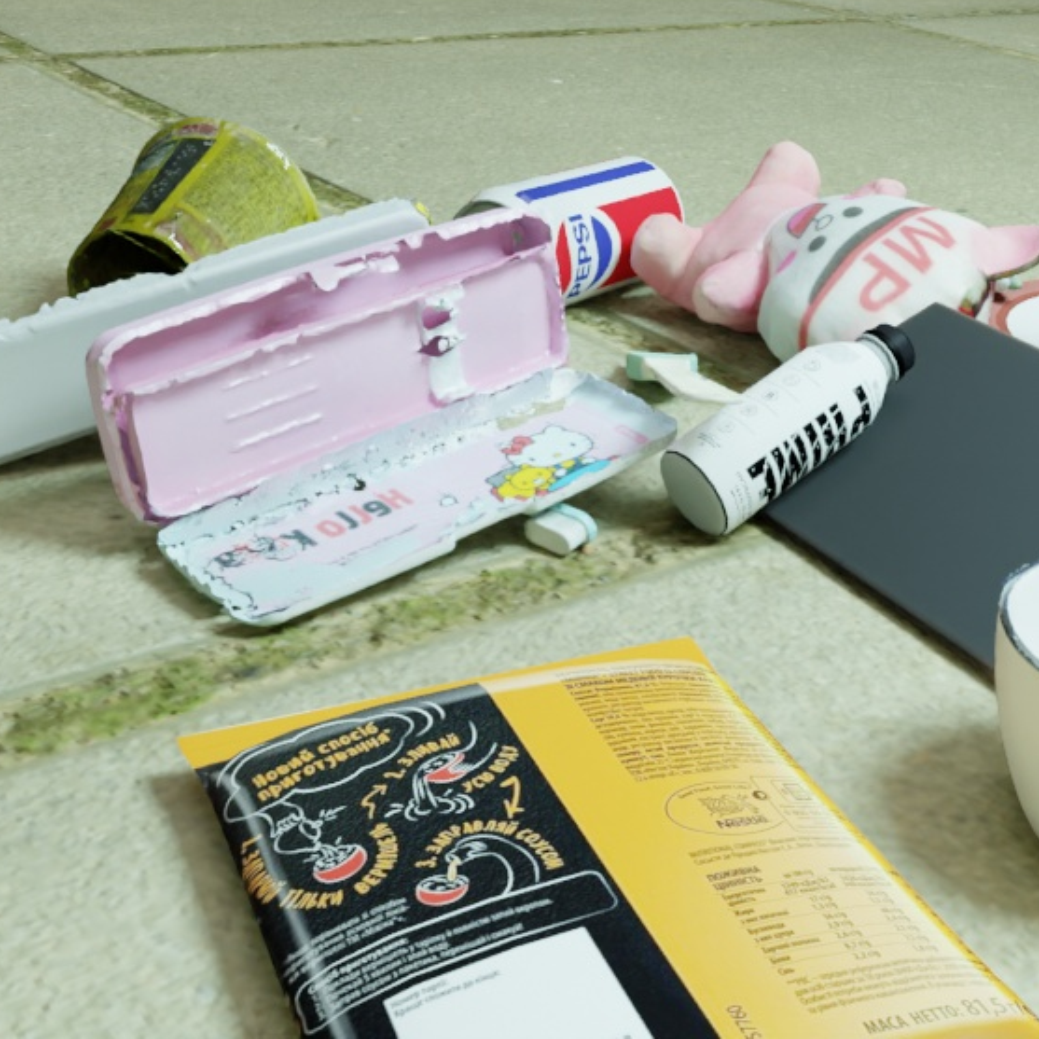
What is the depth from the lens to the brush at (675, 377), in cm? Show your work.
Edges: (623, 369), (739, 394)
Physical size across the line of sight ≈ 5.1 cm
Apparent size = √((739 - 623)² + (394 - 369)²) = 119 px
Focal length ≈ 1710 px
Distance = focal length × physical size / apparent size = 1710 × 5.1 / 119 = 73.3 cm
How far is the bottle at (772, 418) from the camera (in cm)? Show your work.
Edges: (675, 505), (908, 337)
Physical size across the line of sight ≈ 11.5 cm
Apparent size = √((908 - 675)² + (505 - 337)²) = 287 px
Distance = focal length × physical size / apparent size = 1710 × 11.5 / 287 = 68.5 cm
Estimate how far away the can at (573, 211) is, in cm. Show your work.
Edges: (458, 217), (663, 171)
Physical size across the line of sight ≈ 11.4 cm
Apparent size = √((663 - 458)² + (217 - 171)²) = 210 px
Distance = focal length × physical size / apparent size = 1710 × 11.4 / 210 = 92.8 cm
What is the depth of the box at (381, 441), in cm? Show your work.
Edges: (172, 564), (661, 411)
Physical size across the line of sight ≈ 19.1 cm
Apparent size = √((661 - 172)² + (564 - 411)²) = 512 px
Distance = focal length × physical size / apparent size = 1710 × 19.1 / 512 = 63.8 cm
